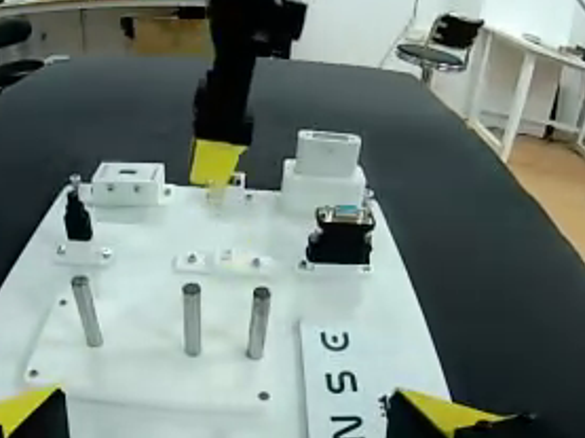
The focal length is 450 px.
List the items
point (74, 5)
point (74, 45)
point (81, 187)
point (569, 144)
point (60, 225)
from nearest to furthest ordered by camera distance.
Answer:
point (60, 225), point (81, 187), point (74, 5), point (74, 45), point (569, 144)

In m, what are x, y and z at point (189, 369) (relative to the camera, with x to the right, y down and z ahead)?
(-0.048, 0.071, 0.198)

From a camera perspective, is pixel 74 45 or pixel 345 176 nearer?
pixel 345 176

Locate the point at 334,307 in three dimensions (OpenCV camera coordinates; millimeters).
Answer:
(25, 50, 251)

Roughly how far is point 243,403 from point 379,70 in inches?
29.69

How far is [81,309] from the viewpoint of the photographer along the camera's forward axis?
18.7cm

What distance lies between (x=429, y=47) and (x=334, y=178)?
2.236m

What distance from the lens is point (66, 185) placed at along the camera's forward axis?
34.6 centimetres

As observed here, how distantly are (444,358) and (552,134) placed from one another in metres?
3.598

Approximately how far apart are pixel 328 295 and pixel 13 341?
18.0cm

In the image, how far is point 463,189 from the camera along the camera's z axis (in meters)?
0.416

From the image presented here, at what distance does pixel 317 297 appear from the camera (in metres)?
0.257

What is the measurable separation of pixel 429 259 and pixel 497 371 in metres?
0.104

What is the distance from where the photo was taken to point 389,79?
76.6 centimetres

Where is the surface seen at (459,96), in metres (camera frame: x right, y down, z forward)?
(1.153, -0.825, 2.810)

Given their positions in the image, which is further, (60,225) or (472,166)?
(472,166)

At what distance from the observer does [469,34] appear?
206.5cm

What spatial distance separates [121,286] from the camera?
0.793 feet

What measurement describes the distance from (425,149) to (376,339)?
31.6 cm

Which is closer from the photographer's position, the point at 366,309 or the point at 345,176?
the point at 366,309

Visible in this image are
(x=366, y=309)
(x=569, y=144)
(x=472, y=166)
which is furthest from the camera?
(x=569, y=144)

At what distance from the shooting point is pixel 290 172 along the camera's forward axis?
1.064 ft

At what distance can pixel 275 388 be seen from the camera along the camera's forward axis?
199mm
